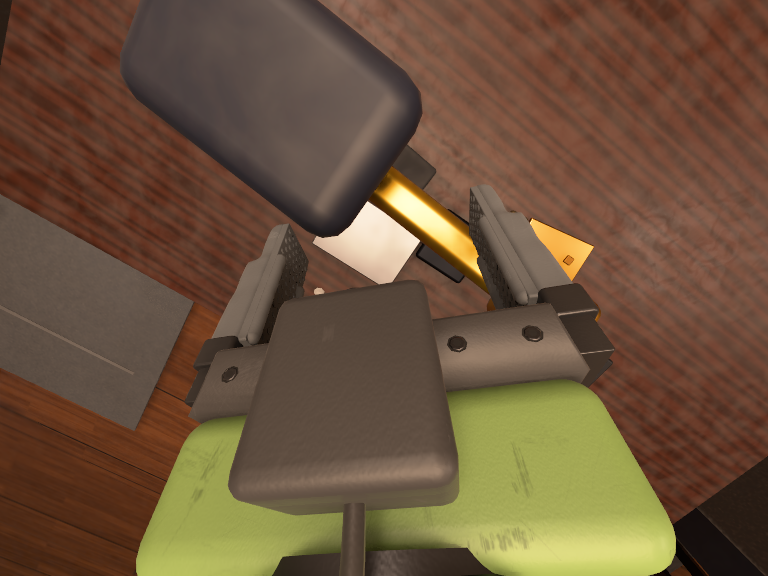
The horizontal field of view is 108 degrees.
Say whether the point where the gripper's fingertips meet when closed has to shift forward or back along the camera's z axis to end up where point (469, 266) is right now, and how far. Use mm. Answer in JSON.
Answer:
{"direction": "forward", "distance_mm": 23}

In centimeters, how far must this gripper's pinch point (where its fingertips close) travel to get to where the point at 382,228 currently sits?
39.3

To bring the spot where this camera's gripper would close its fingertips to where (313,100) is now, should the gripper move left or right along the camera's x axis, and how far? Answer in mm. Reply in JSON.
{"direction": "left", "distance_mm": 30}

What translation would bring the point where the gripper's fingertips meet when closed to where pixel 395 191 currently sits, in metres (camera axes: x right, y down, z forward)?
(0.009, -0.027, 0.019)

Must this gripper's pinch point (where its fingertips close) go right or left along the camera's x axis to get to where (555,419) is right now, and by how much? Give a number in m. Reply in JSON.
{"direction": "right", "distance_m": 0.034}

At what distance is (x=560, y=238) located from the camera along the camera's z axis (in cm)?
53.9

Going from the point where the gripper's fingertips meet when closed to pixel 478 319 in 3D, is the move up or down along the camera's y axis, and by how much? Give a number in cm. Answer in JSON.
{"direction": "down", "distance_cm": 4.2}

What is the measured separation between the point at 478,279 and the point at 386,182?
84 millimetres

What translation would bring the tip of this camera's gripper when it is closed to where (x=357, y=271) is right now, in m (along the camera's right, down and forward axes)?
(-0.052, 0.000, 0.411)

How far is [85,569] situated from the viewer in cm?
207.1

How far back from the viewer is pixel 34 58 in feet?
1.588

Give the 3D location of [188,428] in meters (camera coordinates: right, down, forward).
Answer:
(-1.160, 0.834, 1.659)

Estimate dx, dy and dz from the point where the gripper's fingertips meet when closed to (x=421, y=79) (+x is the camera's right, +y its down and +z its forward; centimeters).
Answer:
(6.5, -32.2, 32.2)

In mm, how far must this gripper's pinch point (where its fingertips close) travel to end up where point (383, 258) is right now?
402

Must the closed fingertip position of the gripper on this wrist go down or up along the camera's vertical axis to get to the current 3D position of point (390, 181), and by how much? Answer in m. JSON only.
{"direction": "up", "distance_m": 0.032}

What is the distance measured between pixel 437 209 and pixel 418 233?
1.9 cm

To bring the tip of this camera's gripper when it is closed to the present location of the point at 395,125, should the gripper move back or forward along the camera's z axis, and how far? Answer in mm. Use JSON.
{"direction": "back", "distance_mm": 30}

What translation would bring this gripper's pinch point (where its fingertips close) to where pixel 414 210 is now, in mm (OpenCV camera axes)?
(20, -15, 20)

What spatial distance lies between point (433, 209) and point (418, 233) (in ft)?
0.056

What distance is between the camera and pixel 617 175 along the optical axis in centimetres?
51.1
